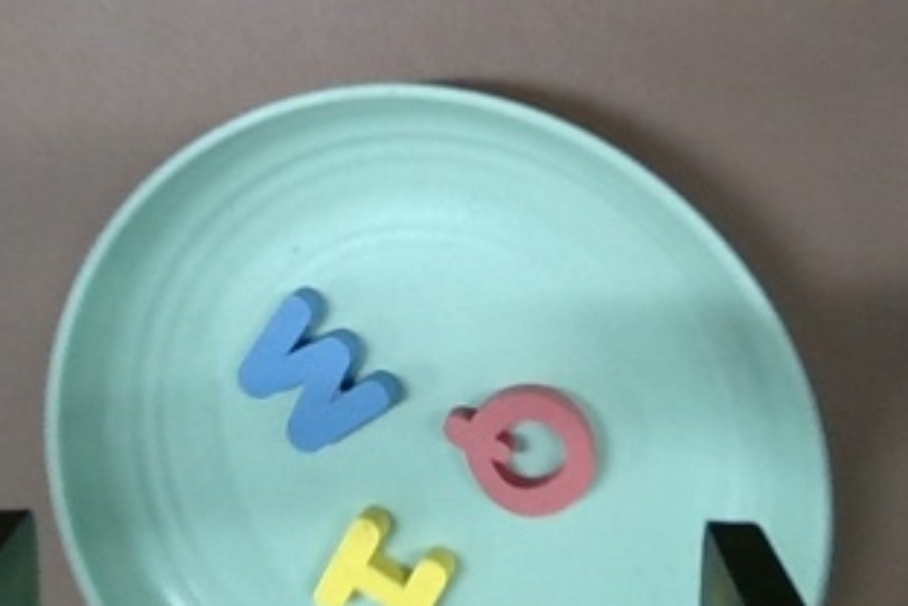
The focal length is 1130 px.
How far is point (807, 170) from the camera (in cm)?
26.9
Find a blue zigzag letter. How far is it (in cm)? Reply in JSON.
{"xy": [280, 362], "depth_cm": 30.1}
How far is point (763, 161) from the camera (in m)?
0.272
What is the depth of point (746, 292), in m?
0.250
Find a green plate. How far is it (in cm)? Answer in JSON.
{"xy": [496, 252], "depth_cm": 28.4}
